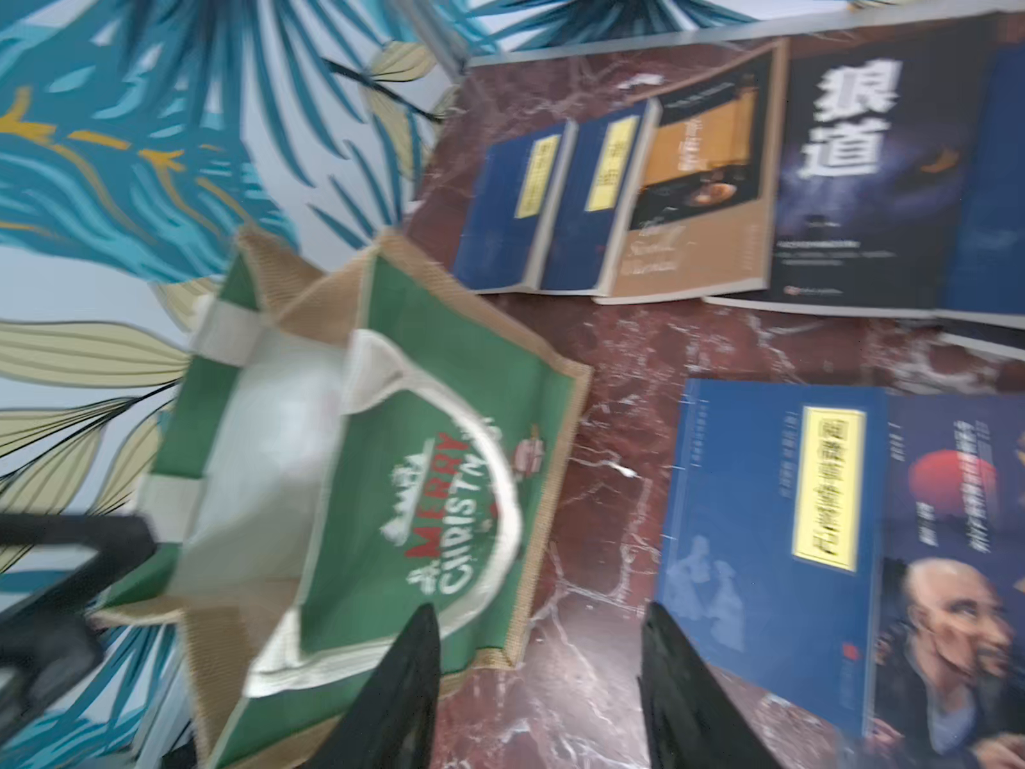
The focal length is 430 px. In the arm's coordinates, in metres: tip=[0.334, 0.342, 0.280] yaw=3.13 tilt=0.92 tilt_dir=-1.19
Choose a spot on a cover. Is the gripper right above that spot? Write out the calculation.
Cover: at (766, 580)
Spot straight below the gripper: (702, 577)
Gap right in the picture ≈ 0.042 m
Gap up in the picture ≈ -0.001 m
Picture right, in the arm's axes = (cos(yaw), sin(yaw)) = (cos(3.13), sin(3.13)) = (-1.000, 0.012)
Picture up, in the arm's axes = (-sin(yaw), cos(yaw)) = (-0.012, -1.000)
Move = gap right × picture right + gap up × picture up = 0.042 × (-1.000, 0.012) + (-0.001) × (-0.012, -1.000) = (-0.042, 0.002) m
Goal = tip + move = (0.334, 0.342) + (-0.042, 0.002) = (0.292, 0.344) m
Length of the move = √((-0.042)² + 0.002²) = 0.042 m
Lined up (within 0.02 m)? 0.042 ≥ 0.02, so no
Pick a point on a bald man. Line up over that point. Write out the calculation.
Bald man: at (954, 716)
Spot straight below the gripper: (702, 577)
Gap right in the picture ≈ 0.123 m
Gap up in the picture ≈ -0.062 m
Picture right, in the arm's axes = (cos(yaw), sin(yaw)) = (cos(3.13), sin(3.13)) = (-1.000, 0.012)
Picture up, in the arm's axes = (-sin(yaw), cos(yaw)) = (-0.012, -1.000)
Move = gap right × picture right + gap up × picture up = 0.123 × (-1.000, 0.012) + (-0.062) × (-0.012, -1.000) = (-0.122, 0.063) m
Goal = tip + move = (0.334, 0.342) + (-0.122, 0.063) = (0.212, 0.405) m
Length of the move = √((-0.122)² + 0.063²) = 0.137 m
Lined up already (within 0.02 m)? 0.137 ≥ 0.02, so no
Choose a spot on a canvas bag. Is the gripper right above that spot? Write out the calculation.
Canvas bag: at (352, 484)
Spot straight below the gripper: (702, 577)
Gap right in the picture ≈ -0.132 m
Gap up in the picture ≈ 0.043 m
Picture right, in the arm's axes = (cos(yaw), sin(yaw)) = (cos(3.13), sin(3.13)) = (-1.000, 0.012)
Picture up, in the arm's axes = (-sin(yaw), cos(yaw)) = (-0.012, -1.000)
Move = gap right × picture right + gap up × picture up = -0.132 × (-1.000, 0.012) + 0.043 × (-0.012, -1.000) = (0.131, -0.045) m
Goal = tip + move = (0.334, 0.342) + (0.131, -0.045) = (0.465, 0.297) m
Length of the move = √(0.131² + (-0.045)²) = 0.139 m
Lined up (within 0.02 m)? 0.139 ≥ 0.02, so no
